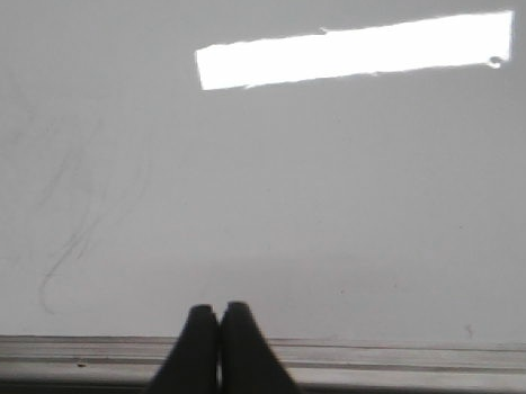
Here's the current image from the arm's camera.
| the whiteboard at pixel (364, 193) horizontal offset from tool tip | 6.2 cm to the right. |
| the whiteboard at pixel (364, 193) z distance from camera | 23.4 cm. |
